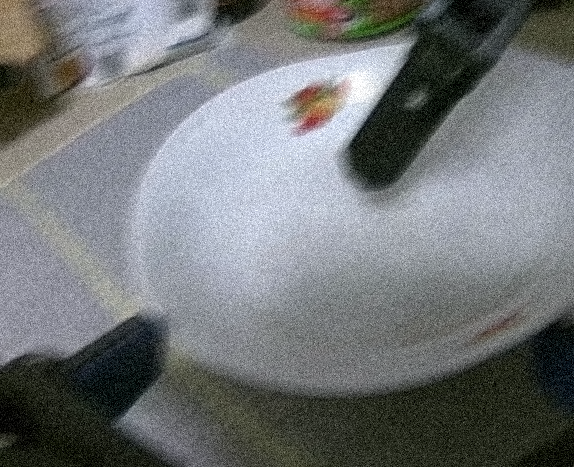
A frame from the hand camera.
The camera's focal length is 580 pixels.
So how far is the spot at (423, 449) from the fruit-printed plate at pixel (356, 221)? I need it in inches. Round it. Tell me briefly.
roughly 3 inches
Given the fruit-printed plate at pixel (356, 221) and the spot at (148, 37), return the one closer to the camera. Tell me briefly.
Looks like the fruit-printed plate at pixel (356, 221).
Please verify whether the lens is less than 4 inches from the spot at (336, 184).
no
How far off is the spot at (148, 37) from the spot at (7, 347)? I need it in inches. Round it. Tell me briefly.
9 inches or so.
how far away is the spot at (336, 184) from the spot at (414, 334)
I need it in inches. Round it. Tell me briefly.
Straight line: 3 inches.
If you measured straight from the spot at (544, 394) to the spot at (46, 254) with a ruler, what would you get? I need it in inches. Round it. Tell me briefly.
About 9 inches apart.
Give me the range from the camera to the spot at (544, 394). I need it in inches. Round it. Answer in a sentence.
I'd estimate 7 inches.
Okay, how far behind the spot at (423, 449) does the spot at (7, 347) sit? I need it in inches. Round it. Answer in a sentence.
My estimate is 2 inches.
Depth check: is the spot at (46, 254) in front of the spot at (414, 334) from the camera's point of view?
no
